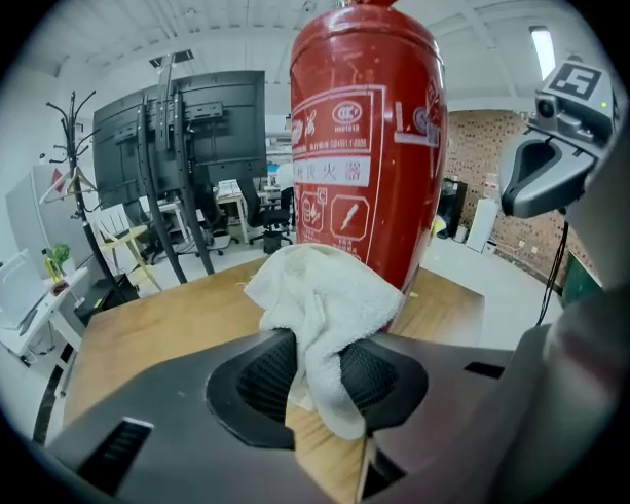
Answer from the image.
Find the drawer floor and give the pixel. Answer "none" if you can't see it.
none
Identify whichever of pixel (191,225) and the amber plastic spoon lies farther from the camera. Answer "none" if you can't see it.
none
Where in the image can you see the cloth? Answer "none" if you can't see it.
(324,294)
